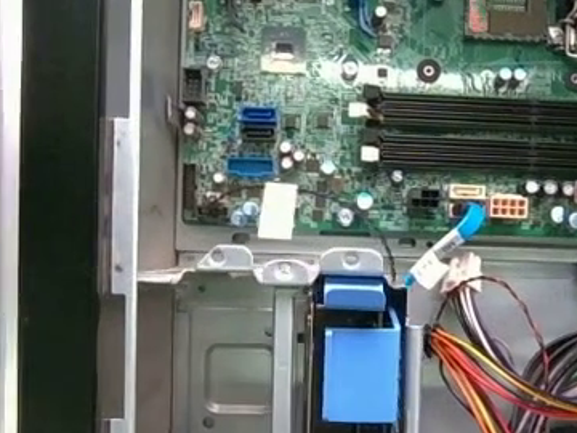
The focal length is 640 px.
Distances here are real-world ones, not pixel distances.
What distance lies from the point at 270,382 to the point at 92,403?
17.4 cm

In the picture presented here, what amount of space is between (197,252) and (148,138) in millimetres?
73

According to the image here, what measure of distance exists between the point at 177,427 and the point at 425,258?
0.515 feet

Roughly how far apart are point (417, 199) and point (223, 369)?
13.0 cm

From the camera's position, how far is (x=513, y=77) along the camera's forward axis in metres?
0.308

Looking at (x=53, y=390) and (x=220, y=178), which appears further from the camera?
(x=220, y=178)

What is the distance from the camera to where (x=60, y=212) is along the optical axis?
0.160m

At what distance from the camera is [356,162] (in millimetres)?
311

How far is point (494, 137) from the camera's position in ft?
1.007

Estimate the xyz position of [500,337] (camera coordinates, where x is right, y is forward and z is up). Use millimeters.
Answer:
(110, 314, -62)

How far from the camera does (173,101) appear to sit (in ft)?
1.006

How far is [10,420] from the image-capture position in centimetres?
33.2

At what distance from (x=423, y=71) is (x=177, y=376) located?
0.196m

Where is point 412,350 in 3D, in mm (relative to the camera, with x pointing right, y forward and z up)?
(36, 179, -39)

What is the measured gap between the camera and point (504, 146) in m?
0.304

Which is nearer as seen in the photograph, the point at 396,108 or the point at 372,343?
the point at 372,343

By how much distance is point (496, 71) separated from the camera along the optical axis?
312mm

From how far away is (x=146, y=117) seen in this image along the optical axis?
265 millimetres

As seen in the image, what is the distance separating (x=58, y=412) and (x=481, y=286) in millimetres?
221

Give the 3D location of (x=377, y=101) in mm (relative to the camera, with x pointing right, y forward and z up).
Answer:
(42, 297, 53)
